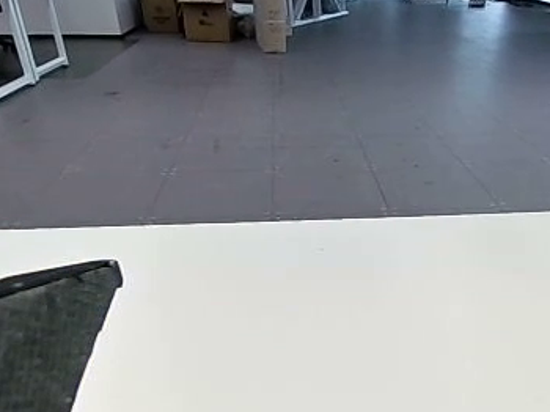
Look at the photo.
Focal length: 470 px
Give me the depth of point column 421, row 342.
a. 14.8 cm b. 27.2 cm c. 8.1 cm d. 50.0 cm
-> b.
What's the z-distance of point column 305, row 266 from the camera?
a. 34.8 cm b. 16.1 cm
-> a.
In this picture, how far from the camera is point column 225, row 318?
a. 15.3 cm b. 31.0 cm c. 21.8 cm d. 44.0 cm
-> b.
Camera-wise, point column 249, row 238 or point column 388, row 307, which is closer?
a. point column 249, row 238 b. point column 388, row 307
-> b.
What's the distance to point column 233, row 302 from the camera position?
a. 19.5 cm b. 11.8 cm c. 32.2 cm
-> c.
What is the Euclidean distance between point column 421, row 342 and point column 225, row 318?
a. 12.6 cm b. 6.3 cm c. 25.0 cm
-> a.
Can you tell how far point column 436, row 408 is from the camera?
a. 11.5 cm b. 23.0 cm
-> b.
